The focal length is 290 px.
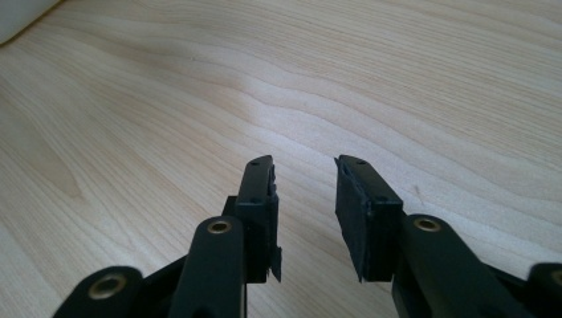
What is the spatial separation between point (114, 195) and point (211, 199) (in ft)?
0.194

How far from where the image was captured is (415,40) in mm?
176

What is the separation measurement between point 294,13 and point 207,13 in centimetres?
7.0

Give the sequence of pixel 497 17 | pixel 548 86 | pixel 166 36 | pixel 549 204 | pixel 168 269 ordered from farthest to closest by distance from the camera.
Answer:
pixel 166 36
pixel 497 17
pixel 548 86
pixel 549 204
pixel 168 269

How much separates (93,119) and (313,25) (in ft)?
0.532

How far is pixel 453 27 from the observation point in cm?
17.6

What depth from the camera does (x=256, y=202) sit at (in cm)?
7.4

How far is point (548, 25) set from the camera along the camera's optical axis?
0.165 meters

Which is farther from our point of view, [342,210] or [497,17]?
[497,17]

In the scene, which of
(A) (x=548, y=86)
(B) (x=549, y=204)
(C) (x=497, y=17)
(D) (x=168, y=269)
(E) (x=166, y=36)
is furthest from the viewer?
(E) (x=166, y=36)

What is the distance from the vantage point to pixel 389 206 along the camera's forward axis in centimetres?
7.0

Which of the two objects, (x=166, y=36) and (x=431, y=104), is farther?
(x=166, y=36)

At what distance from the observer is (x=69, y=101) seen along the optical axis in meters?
0.205

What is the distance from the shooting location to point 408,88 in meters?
0.162

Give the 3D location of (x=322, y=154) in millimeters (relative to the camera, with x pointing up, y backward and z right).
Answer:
(2, -153, 22)

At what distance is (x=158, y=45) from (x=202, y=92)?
0.065m

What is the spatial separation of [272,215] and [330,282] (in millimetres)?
66

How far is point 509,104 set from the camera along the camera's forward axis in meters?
0.147

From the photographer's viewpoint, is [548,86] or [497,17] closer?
[548,86]

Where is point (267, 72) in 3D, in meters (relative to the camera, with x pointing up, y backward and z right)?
(0.056, -0.185, -0.009)

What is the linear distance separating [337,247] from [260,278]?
65 mm

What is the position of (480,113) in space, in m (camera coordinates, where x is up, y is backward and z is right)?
(0.024, -0.148, 0.103)

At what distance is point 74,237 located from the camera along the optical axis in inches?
6.11
